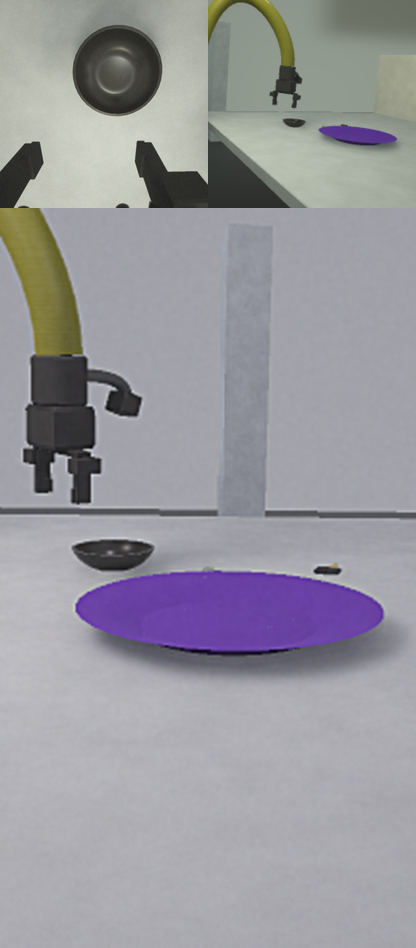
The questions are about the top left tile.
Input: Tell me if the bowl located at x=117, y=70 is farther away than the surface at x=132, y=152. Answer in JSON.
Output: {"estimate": false}
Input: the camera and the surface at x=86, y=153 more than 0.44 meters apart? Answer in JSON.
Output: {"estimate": false}
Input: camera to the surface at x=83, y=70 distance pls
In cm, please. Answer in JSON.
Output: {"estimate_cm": 15.1}
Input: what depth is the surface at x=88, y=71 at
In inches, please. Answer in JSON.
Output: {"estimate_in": 6.1}
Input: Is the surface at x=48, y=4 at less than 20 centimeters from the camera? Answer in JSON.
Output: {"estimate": true}
